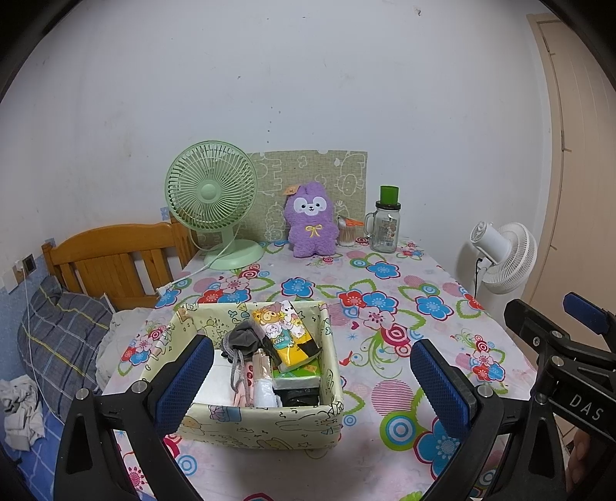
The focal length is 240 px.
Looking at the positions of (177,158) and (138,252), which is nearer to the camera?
(177,158)

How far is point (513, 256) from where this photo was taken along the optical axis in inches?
24.11

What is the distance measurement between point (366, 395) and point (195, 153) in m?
0.549

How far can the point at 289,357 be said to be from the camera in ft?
0.736

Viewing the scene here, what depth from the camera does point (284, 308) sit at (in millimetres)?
271

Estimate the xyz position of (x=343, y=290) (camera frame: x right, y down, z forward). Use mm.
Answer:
(70, 43, 501)

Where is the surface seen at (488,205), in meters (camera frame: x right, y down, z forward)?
(0.758, -0.273, 0.770)

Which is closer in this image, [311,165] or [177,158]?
[177,158]

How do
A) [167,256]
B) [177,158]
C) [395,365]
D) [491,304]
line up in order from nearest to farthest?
[395,365], [177,158], [167,256], [491,304]

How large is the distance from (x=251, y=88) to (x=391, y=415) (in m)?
0.833

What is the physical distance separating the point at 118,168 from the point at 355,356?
3.063 ft

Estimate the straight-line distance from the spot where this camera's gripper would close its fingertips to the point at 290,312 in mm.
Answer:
141

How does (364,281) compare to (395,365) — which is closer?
(395,365)

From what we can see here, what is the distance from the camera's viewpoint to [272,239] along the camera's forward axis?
30.48 inches

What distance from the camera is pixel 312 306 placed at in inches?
11.67

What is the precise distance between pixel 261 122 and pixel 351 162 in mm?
305

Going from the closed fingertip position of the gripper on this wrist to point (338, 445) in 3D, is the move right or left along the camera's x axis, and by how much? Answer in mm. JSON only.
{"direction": "right", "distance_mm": 32}

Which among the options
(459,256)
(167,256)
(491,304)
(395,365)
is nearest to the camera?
(395,365)

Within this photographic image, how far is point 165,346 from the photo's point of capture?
0.228 metres

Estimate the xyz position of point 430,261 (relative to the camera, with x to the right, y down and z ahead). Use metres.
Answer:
(0.342, -0.022, 0.613)

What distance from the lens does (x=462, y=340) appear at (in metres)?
0.338

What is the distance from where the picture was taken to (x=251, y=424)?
169 mm

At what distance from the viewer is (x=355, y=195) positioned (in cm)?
73.2

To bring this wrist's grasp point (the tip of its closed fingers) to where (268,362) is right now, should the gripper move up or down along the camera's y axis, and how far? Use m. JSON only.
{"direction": "down", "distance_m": 0.068}

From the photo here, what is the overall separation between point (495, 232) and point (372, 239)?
1.557 ft

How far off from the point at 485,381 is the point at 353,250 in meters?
0.503

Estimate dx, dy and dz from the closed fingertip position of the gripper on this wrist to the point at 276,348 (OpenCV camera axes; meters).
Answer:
(-0.034, 0.045, 0.099)
